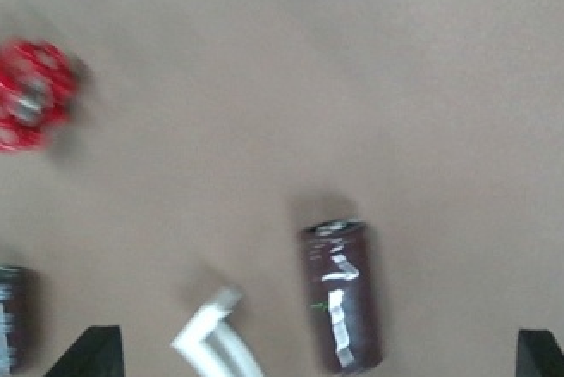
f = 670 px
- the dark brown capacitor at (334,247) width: 2.8 centimetres
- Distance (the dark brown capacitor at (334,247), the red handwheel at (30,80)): 14.8 centimetres
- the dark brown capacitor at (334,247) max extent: 6.5 centimetres
